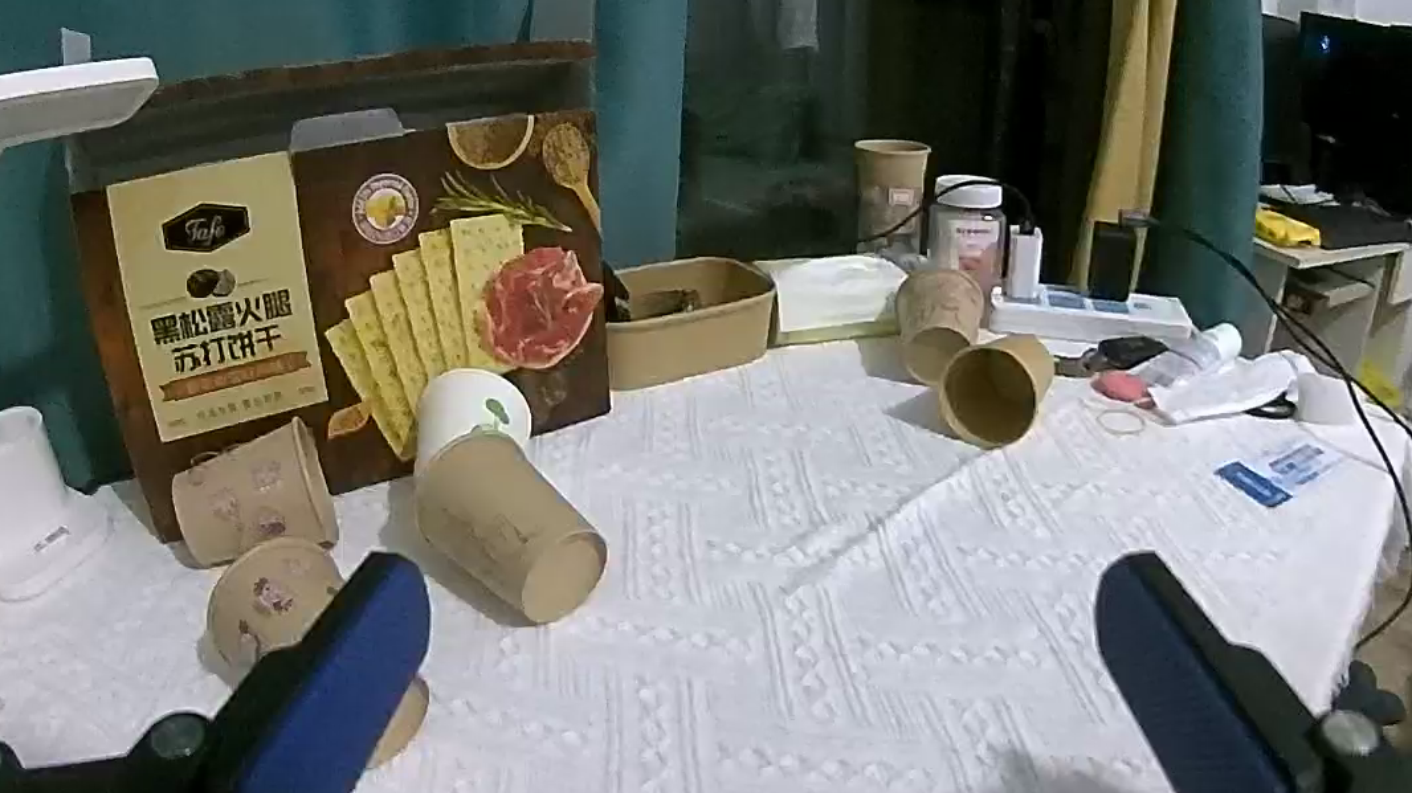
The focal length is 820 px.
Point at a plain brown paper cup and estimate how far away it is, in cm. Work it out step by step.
Position in the image: (992, 387)
Opposite edges: (985, 344), (1012, 441)
Apparent span = √((1012 - 985)² + (441 - 344)²) = 101 px
True span ≈ 6.8 cm
Depth = focal length · true span / apparent span = 820 · 6.8 / 101 = 55.2 cm
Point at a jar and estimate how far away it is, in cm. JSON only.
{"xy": [970, 203], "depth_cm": 74.2}
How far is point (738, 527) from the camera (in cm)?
44.6
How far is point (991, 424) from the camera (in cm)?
53.5
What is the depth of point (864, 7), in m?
1.338
